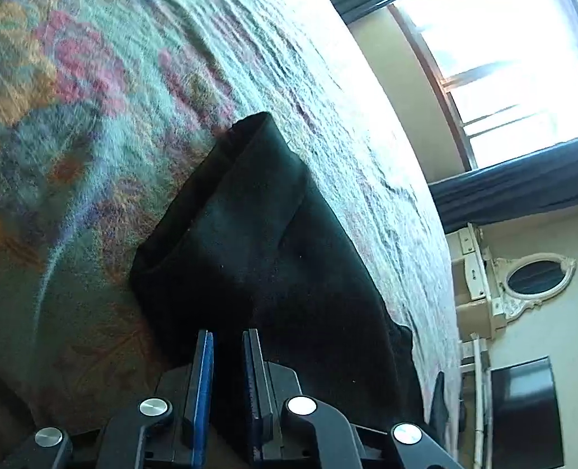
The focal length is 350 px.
depth of the surface at 83,356
Answer in cm. Leave out the unit.
9.1
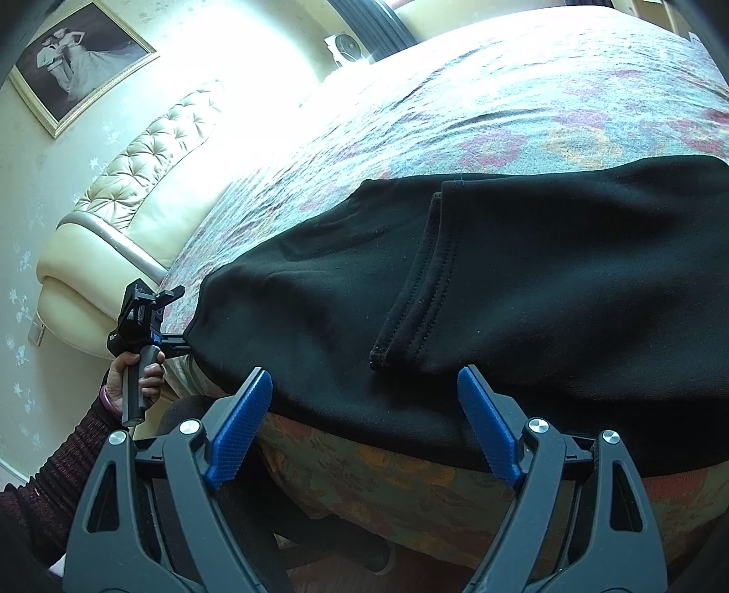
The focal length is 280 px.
depth of the flowered bedspread @ 501,105
Answer in cm. Leave out the unit.
27.8
